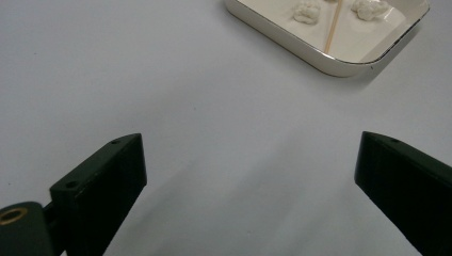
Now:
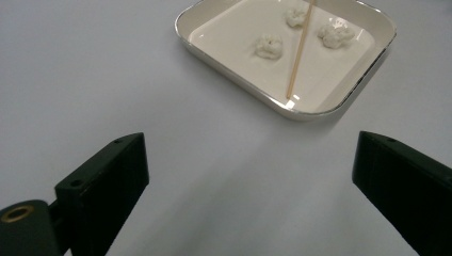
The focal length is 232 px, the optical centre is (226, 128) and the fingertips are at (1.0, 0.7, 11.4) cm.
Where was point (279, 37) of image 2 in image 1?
[317, 4]
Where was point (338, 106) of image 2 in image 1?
[377, 59]
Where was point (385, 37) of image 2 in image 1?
[417, 13]
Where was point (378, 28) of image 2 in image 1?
[410, 6]
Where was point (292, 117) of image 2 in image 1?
[330, 71]
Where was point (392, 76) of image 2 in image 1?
[423, 48]
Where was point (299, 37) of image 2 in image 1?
[334, 9]
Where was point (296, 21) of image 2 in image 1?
out of view
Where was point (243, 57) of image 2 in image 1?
[282, 19]
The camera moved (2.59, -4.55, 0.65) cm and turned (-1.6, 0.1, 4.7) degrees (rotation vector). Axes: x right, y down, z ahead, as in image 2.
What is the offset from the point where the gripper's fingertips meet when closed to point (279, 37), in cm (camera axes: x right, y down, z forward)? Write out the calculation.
Match in image 1: (317, 4)
Lens distortion: small
Without the rotation = (317, 4) rotated by (1.6, -0.1, -4.7) degrees = (307, -12)
Disparity in y = -12 - 37 = -49 px
Pixels from centre = -12 - 128 = -140 px
Depth = (focal length * move down - pixels from centre * move ahead) / disparity = (232 * (-4.55) - (-140) * 0.65) / (-49) = (-1055.6 - (-91)) / (-49) = -964.6 / (-49) = 19.7 cm
Right of the camera = (x - centre x) * depth / focal length = (279 - 226) * 19.7 / 232 = 4.5 cm
Down from the camera = (y - centre y) * depth / focal length = (37 - 128) * 19.7 / 232 = -7.7 cm
From the fingertips = (right, down, depth) - fingertips = (4.5, -7.7, 19.7) - (1.0, 0.7, 11.4) = (3.5, -8.4, 8.3) cm
Is that point where the fingertips would close? no
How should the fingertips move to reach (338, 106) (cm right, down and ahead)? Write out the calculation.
Match in image 1: (377, 59)
Lens distortion: small
Without the rotation = (377, 59) rotated by (1.6, -0.1, -4.7) degrees = (371, 40)
Disparity in y = 40 - 106 = -66 px
Pixels from centre = 40 - 128 = -88 px
Depth = (focal length * move down - pixels from centre * move ahead) / disparity = (232 * (-4.55) - (-88) * 0.65) / (-66) = (-1055.6 - (-57.2)) / (-66) = -998.4 / (-66) = 15.1 cm
Right of the camera = (x - centre x) * depth / focal length = (338 - 226) * 15.1 / 232 = 7.3 cm
Down from the camera = (y - centre y) * depth / focal length = (106 - 128) * 15.1 / 232 = -1.4 cm
From the fingertips = (right, down, depth) - fingertips = (7.3, -1.4, 15.1) - (1.0, 0.7, 11.4) = (6.3, -2.1, 3.7) cm
Is that point where the fingertips would close? no
